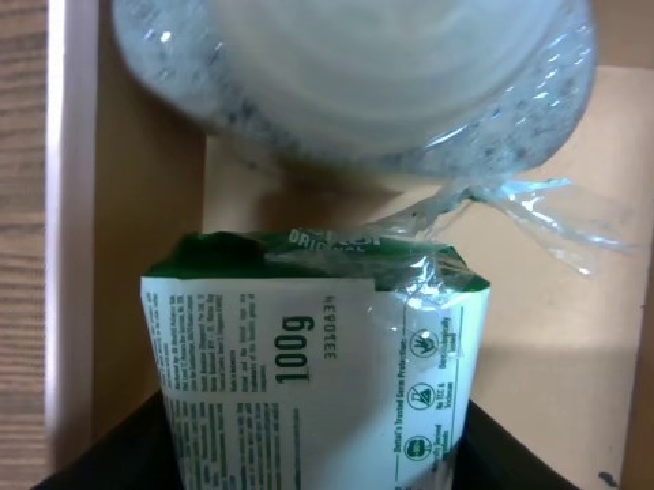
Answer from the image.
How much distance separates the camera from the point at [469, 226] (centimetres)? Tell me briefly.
About 17.6 centimeters.
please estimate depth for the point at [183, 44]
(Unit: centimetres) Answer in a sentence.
That's 6.7 centimeters.
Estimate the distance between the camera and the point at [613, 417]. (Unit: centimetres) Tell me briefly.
Around 18.7 centimeters.
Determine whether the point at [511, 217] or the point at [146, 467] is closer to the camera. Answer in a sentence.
I'd say the point at [146, 467].
